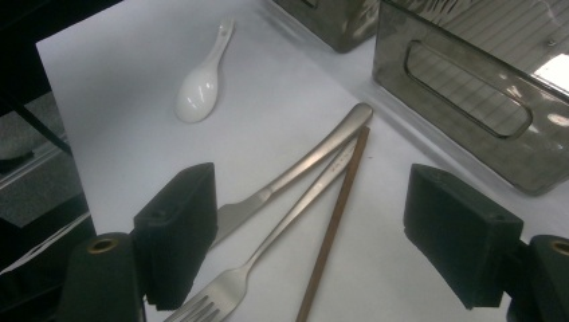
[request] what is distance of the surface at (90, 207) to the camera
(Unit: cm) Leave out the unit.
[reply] 24.1
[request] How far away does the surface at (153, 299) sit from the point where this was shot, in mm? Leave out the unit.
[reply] 70
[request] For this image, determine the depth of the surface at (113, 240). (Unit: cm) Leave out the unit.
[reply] 6.6
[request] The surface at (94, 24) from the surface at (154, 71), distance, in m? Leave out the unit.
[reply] 0.144
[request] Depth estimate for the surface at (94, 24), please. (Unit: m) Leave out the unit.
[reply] 0.369
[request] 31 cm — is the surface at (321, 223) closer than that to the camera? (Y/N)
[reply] Y
